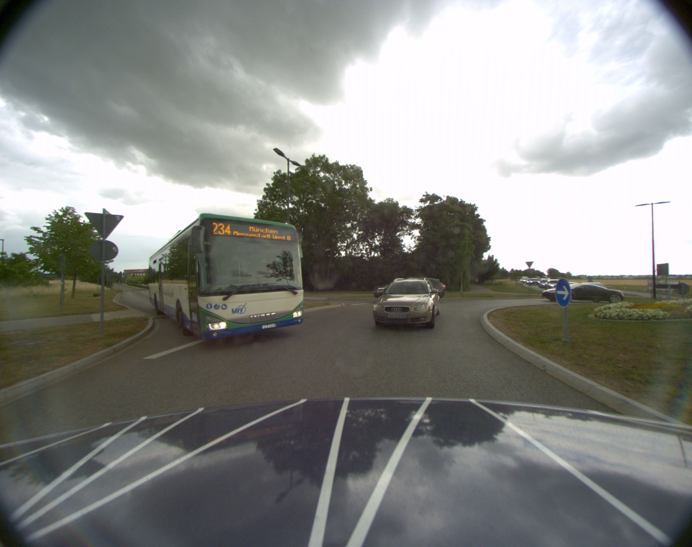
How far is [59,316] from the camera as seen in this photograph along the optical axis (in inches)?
446

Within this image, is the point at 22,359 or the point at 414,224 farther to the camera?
the point at 414,224

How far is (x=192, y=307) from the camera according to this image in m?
5.00

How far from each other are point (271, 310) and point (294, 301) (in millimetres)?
659

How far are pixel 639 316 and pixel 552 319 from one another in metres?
1.87

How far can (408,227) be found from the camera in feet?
128

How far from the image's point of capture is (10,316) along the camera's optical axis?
10.9 metres

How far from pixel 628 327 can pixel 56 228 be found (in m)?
26.3

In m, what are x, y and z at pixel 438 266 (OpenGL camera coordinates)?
(11.23, 1.24, -29.94)

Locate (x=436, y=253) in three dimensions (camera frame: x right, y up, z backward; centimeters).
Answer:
(1057, 276, -2884)

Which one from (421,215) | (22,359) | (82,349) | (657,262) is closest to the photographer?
(22,359)

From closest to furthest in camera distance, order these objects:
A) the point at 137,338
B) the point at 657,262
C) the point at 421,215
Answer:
the point at 137,338, the point at 657,262, the point at 421,215

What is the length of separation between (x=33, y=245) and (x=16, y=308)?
357 cm

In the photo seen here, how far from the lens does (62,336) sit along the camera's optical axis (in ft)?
24.2

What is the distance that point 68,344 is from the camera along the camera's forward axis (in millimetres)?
6219

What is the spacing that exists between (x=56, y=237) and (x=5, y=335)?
1053 centimetres

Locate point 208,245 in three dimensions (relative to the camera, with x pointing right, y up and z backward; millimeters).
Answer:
(-2821, 631, -4927)

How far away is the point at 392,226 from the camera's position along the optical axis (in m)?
37.9

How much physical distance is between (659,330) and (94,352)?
12.4 meters

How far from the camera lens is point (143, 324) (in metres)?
9.04

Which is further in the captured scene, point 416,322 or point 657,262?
point 657,262

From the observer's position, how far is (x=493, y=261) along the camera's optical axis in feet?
180

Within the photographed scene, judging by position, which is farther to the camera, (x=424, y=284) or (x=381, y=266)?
(x=381, y=266)
